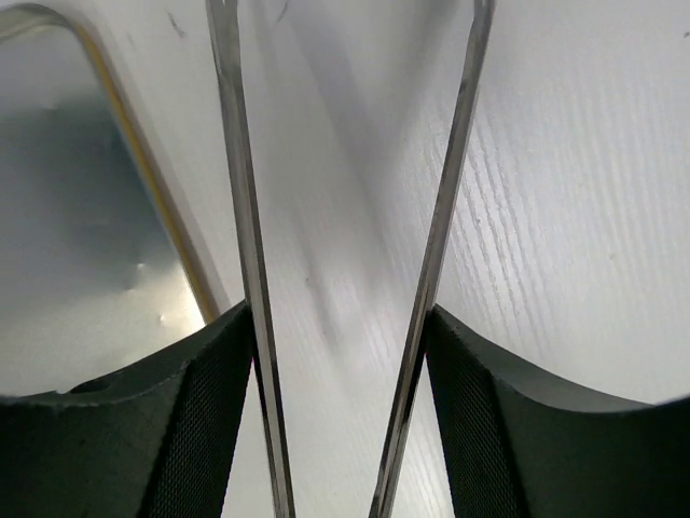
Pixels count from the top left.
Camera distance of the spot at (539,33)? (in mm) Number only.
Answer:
168
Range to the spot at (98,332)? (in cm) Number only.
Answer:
22.2
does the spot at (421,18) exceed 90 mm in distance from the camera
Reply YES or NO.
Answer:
YES
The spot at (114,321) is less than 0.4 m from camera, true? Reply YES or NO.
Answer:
YES
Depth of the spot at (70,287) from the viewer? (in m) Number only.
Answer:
0.214
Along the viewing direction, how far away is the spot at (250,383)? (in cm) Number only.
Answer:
22.7
